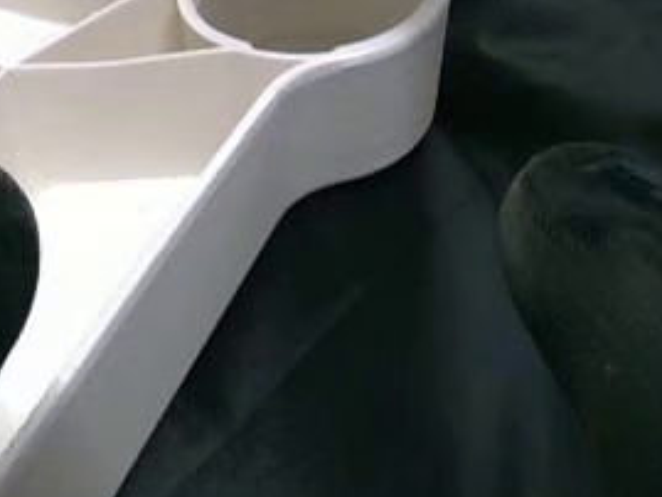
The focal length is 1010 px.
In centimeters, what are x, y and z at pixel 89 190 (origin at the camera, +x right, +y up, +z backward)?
(-4.4, 1.0, -17.9)

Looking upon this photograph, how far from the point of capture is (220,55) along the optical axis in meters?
0.168

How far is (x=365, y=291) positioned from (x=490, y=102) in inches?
2.26

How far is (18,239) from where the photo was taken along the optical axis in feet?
0.303

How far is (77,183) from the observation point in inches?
7.11

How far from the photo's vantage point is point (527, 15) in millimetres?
234

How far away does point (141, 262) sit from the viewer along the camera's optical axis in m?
0.142

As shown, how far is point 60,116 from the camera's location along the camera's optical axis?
0.574 feet

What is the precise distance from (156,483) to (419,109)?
84 mm

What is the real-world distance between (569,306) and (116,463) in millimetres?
83

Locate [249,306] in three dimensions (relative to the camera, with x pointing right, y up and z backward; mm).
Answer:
(-15, -10, -180)

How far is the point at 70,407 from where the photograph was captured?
131mm

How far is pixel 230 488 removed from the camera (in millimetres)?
157

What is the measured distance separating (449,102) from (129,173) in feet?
0.240

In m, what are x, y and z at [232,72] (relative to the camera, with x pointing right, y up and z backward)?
(-0.017, 0.030, -0.169)

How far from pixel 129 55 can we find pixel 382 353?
0.074 meters

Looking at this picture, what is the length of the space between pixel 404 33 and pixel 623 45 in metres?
0.071

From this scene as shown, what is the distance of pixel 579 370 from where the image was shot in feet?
0.294
